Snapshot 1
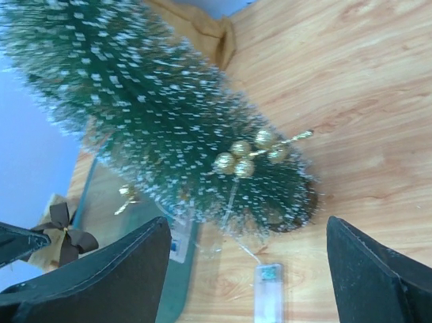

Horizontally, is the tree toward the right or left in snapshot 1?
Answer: Left.
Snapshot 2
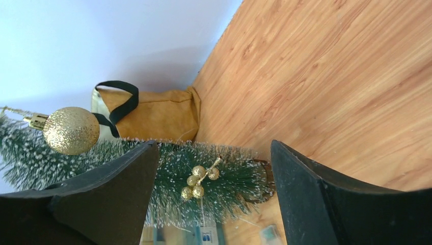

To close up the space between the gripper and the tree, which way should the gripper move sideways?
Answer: Left.
